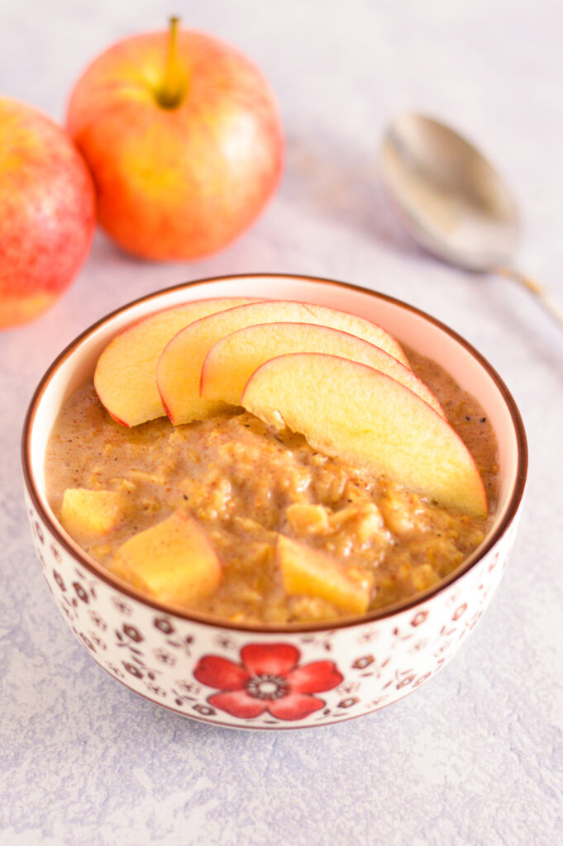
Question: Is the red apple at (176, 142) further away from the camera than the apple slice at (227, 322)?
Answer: Yes.

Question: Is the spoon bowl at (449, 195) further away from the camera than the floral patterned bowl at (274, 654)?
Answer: Yes.

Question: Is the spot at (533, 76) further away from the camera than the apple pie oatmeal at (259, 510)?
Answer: Yes.

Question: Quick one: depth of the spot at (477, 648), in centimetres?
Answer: 38.1 cm, roughly.

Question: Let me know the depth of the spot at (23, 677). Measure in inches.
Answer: Estimated at 14.4 in.

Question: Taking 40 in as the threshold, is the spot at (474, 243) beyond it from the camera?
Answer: No.

